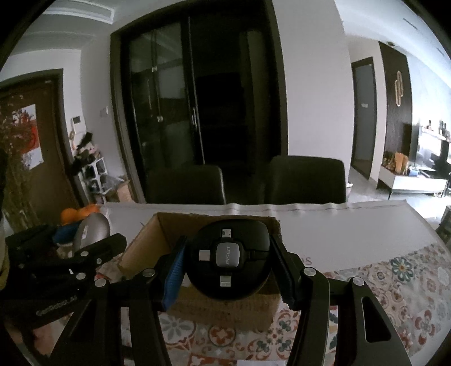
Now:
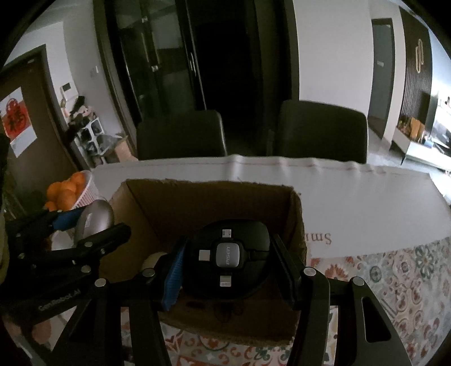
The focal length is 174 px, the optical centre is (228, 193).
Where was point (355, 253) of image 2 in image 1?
[332, 269]
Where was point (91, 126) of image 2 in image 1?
[96, 165]
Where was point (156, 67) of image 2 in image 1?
[161, 117]
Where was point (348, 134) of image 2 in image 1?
[328, 180]
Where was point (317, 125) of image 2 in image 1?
[301, 175]
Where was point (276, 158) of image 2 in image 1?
[266, 206]
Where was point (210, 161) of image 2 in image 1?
[212, 208]
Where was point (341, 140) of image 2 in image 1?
[322, 186]
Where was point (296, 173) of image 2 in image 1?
[283, 216]
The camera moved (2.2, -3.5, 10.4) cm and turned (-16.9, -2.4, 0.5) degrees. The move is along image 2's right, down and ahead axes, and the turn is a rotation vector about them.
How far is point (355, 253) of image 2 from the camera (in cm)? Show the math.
Same point in image 1: (332, 269)
Lens distortion: too large to triangulate
Estimated depth ≈ 24.0 cm
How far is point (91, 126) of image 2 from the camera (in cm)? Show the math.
Same point in image 1: (96, 165)
Lens distortion: too large to triangulate
Estimated depth ≈ 125.1 cm
